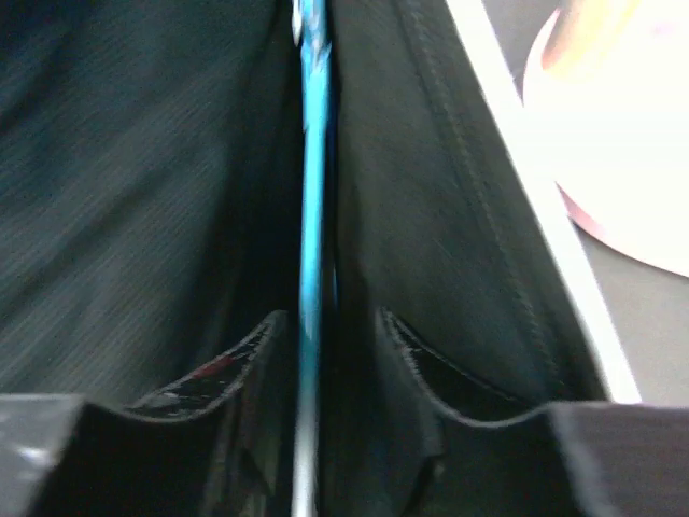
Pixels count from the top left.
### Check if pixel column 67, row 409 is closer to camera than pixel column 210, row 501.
yes

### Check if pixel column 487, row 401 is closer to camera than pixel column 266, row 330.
yes

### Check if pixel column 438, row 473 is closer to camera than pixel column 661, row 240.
yes

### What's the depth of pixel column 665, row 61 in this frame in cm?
approx. 21 cm

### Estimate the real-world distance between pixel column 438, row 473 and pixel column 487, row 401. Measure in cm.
approx. 2 cm

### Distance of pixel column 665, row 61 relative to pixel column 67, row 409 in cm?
approx. 28 cm

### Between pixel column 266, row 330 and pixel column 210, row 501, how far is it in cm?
approx. 6 cm

